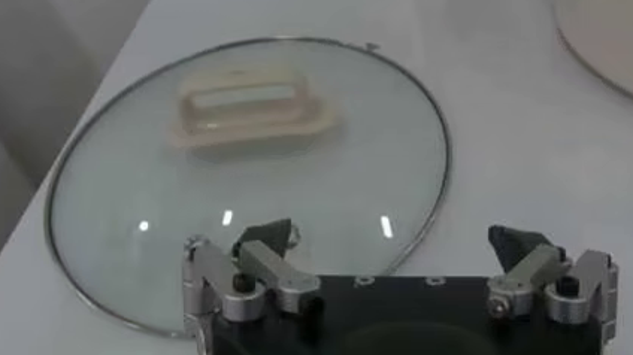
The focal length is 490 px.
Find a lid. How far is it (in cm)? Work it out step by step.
Pixel: (275, 130)
Endpoints: (48, 235), (442, 118)
Span in pixels = sqrt((442 - 48)^2 + (235 - 118)^2) = 411 px
Physical span ≈ 27.6 cm
Distance from the camera = focal length * physical span / span in pixels = 490 * 27.6 / 411 = 32.9 cm
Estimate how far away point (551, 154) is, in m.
0.349
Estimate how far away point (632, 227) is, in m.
0.301
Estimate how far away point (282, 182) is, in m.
0.332
